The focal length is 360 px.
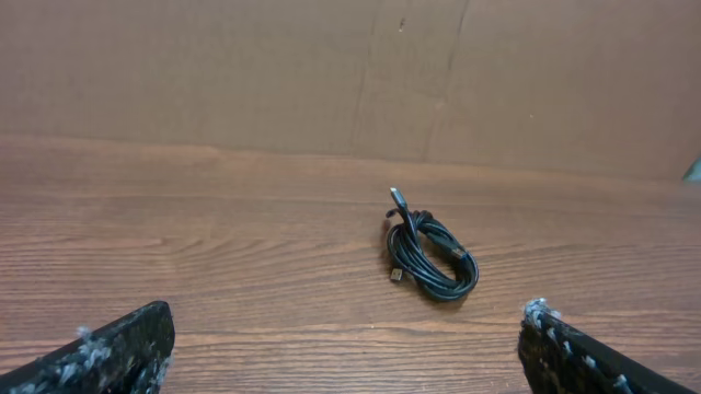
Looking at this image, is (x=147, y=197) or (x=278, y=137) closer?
(x=147, y=197)

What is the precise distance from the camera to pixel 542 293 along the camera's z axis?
389 millimetres

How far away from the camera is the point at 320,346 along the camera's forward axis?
28.7cm

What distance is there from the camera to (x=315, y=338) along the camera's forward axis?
0.958ft

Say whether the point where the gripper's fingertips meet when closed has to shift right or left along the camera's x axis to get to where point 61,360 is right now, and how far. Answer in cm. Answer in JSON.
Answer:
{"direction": "left", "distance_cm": 5.0}

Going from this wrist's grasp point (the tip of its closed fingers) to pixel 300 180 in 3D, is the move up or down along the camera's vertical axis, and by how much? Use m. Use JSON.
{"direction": "up", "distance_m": 0.060}

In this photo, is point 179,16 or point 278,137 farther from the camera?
point 278,137

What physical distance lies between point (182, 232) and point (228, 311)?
4.96 inches

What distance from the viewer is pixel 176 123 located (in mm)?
557

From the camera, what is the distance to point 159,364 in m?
0.089

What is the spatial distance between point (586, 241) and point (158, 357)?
57.1 cm

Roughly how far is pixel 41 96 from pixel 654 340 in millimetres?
816

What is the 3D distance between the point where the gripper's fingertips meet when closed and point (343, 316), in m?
0.234

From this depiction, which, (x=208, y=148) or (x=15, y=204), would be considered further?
(x=208, y=148)

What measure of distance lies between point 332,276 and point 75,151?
1.374 feet

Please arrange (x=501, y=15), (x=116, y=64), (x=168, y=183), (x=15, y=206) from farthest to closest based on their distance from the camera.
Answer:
(x=501, y=15) > (x=116, y=64) > (x=168, y=183) > (x=15, y=206)

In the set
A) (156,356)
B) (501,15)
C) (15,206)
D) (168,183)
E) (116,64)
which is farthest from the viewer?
(501,15)

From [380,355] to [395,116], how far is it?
17.09 inches

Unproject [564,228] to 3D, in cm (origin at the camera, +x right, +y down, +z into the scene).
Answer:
(32.1, 4.6, 53.3)

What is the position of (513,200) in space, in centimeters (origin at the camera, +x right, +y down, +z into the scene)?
(26.7, 0.5, 58.6)

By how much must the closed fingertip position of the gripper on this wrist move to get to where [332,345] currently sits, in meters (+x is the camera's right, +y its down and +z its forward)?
(-0.015, 0.086, 0.194)

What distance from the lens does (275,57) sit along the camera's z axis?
540mm

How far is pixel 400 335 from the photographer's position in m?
0.309

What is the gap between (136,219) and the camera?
0.388 m

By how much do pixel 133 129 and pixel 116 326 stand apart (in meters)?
0.570

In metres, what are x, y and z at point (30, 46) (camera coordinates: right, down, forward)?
(-0.432, -0.204, 0.474)

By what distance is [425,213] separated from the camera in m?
0.419
